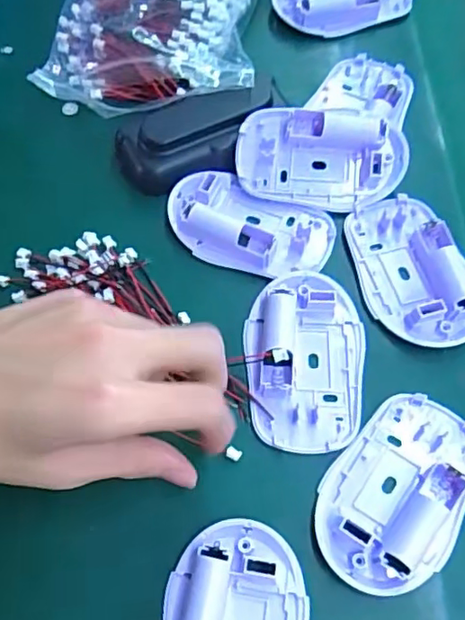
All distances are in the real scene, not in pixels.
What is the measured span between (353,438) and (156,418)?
11.5 cm

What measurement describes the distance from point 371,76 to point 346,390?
21.6 cm

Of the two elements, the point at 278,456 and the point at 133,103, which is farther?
the point at 133,103

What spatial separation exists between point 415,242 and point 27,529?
10.08 inches

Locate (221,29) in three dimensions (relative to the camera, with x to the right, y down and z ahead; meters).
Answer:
(-0.008, -0.181, 0.390)

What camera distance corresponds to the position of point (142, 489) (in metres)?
0.280

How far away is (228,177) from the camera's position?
357mm

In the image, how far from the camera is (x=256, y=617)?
0.255 metres

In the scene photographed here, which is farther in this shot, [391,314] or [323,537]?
[391,314]

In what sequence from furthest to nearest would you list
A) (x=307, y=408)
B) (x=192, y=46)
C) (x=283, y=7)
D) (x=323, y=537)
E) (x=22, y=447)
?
(x=283, y=7) → (x=192, y=46) → (x=307, y=408) → (x=323, y=537) → (x=22, y=447)

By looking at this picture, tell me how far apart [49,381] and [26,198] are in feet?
0.604

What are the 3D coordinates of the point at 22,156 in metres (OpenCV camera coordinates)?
(-0.136, -0.099, 0.377)

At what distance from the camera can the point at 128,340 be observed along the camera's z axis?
224mm

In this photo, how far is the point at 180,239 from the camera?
344mm

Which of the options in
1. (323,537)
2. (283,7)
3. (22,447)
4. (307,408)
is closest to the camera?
(22,447)

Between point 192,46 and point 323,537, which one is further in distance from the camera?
point 192,46

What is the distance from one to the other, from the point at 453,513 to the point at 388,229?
0.159 m

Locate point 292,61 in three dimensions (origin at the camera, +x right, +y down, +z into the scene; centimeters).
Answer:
(4.0, -16.9, 41.2)

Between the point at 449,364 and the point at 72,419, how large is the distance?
0.641 ft

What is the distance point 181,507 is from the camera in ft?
0.907

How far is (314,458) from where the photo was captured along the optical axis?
0.287m

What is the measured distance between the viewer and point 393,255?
33.8 cm

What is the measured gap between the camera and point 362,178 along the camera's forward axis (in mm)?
348
